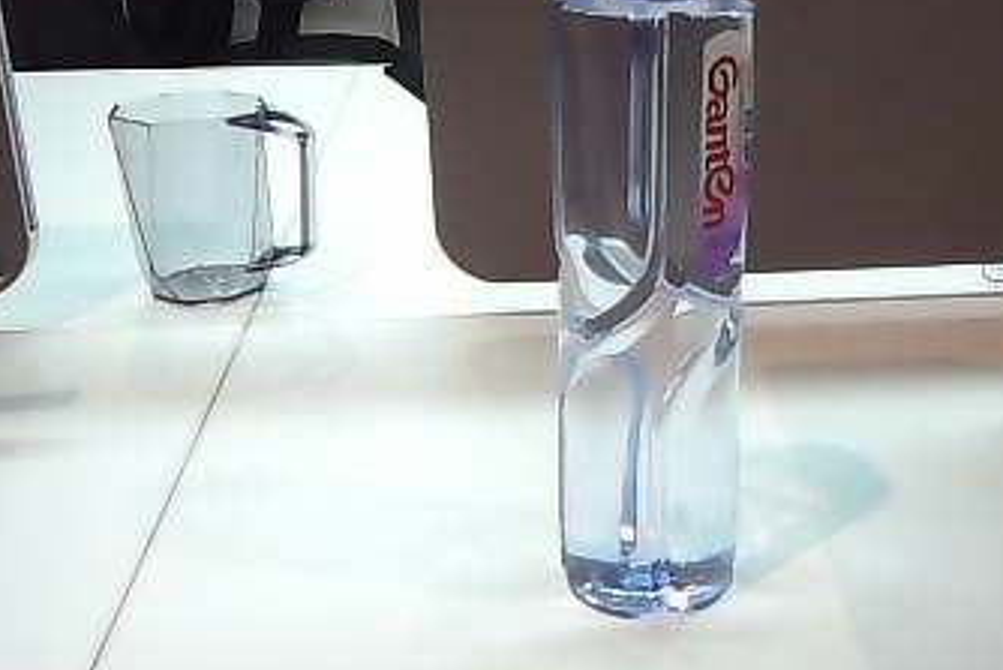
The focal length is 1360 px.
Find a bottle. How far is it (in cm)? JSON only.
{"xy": [653, 262], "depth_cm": 42.3}
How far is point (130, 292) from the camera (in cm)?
77.3
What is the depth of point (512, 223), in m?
0.714
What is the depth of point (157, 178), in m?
0.724
